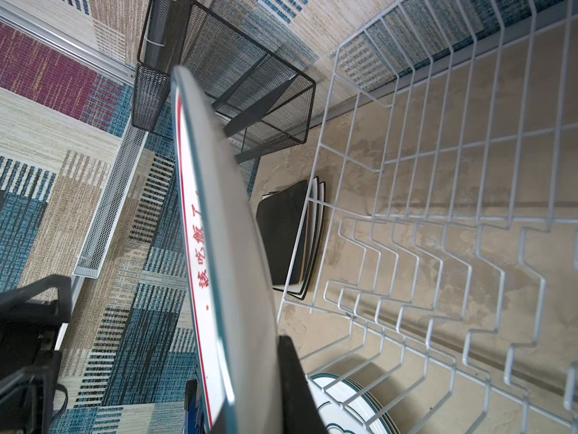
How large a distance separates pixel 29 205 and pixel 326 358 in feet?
2.417

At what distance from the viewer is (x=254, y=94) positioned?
0.592 meters

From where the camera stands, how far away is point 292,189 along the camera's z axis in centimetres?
53.2

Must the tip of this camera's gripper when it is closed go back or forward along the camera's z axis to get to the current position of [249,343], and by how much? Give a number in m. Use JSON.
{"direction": "back", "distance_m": 0.025}

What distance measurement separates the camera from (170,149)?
0.716 m

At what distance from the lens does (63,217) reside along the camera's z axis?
571 millimetres

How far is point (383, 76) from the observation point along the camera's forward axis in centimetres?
46.8

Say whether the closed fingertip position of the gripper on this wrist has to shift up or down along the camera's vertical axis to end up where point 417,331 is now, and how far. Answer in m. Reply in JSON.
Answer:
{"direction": "down", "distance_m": 0.080}

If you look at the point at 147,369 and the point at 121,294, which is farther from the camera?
the point at 147,369

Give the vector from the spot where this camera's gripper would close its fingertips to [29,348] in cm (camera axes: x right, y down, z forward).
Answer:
(-24.1, 6.9, 12.0)

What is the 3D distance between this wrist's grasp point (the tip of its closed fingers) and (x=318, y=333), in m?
0.367

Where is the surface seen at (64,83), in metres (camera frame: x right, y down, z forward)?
(-0.570, -0.318, 0.567)

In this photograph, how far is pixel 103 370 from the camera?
631mm

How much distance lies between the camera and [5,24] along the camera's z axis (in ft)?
1.643

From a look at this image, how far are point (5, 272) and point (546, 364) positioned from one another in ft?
3.026

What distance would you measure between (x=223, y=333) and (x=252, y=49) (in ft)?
1.748

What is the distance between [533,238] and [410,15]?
1.016 ft

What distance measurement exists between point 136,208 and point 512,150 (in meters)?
0.781

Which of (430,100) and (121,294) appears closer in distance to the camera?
(430,100)

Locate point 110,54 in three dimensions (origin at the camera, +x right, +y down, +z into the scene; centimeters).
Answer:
(-45.6, -38.9, 57.9)

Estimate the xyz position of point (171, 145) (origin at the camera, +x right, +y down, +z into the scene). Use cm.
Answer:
(-36.3, -20.5, 71.5)

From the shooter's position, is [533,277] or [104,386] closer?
[533,277]

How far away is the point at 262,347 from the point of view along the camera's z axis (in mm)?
74

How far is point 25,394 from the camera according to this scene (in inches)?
6.61

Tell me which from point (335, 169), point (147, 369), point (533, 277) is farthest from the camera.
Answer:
point (147, 369)

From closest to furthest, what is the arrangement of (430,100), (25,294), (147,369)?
(25,294), (430,100), (147,369)

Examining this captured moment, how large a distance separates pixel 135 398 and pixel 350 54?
0.977 m
